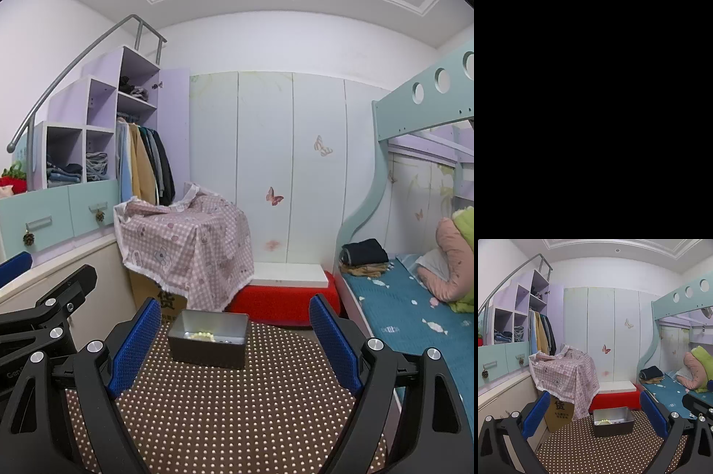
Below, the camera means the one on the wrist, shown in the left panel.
Straight-line distance, the surface at column 148, row 65 to the surface at column 126, row 108: 1.3 ft.
Looking through the camera, the surface at column 390, row 114 is about 3.4 ft away.
Looking at the surface at column 329, row 219 and the surface at column 390, row 296, the camera sits closer to the surface at column 390, row 296.
The vector from the surface at column 326, row 257 to the surface at column 393, row 205 has a length of 2.3 ft.
Between the surface at column 126, row 108 and the surface at column 326, row 257, the nearer to the camera turns out to be the surface at column 126, row 108.
In camera coordinates, the surface at column 393, row 205 has a depth of 4.7 ft.
The depth of the surface at column 148, row 65 is 4.1 ft.
